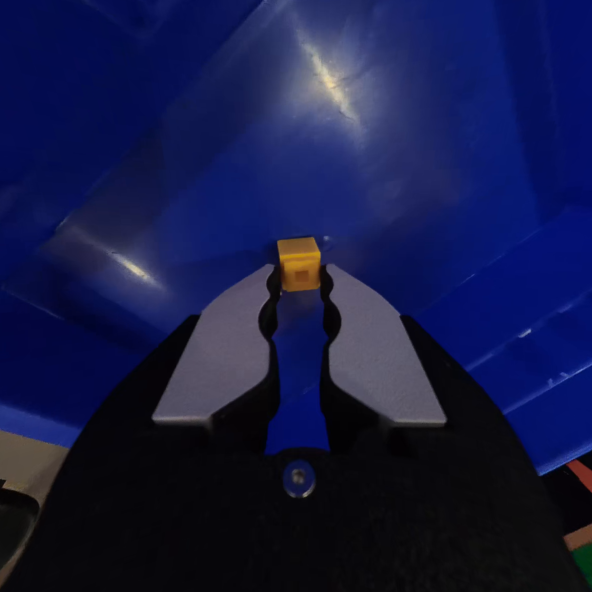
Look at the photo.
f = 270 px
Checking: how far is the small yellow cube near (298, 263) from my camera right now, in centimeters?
12.8 centimeters
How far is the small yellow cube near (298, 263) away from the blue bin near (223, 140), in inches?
2.4 inches
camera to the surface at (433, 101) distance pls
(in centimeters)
12.3 centimeters
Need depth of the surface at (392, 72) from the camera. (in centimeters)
11.4 centimeters
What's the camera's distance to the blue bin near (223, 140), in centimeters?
11.7 centimeters
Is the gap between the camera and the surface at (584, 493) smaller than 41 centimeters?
no
